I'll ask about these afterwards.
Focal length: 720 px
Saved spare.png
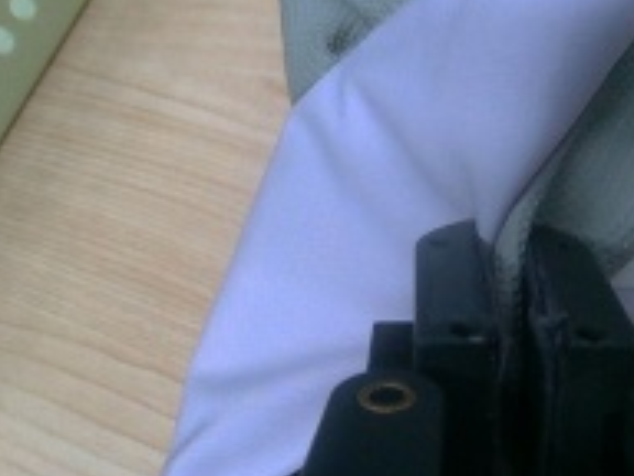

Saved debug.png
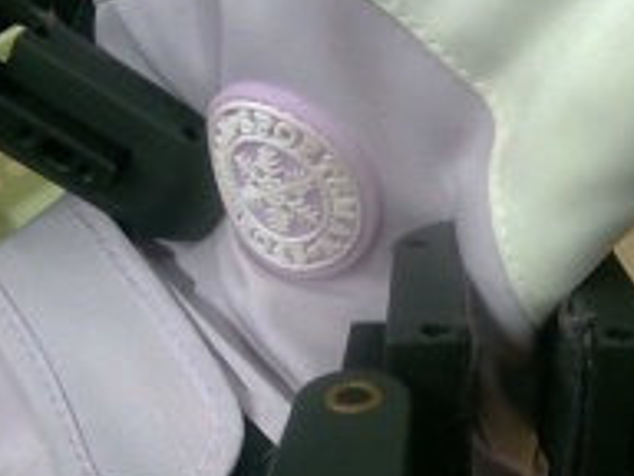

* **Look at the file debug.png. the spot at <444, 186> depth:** 0.09 m
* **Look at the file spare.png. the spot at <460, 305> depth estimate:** 0.07 m
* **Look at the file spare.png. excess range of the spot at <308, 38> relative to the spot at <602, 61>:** 0.04 m
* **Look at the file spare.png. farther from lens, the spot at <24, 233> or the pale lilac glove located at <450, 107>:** the spot at <24, 233>
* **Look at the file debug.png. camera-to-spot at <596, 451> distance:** 0.08 m
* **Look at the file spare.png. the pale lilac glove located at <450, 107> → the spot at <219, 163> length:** 0.15 m
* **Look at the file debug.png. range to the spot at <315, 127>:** 0.09 m
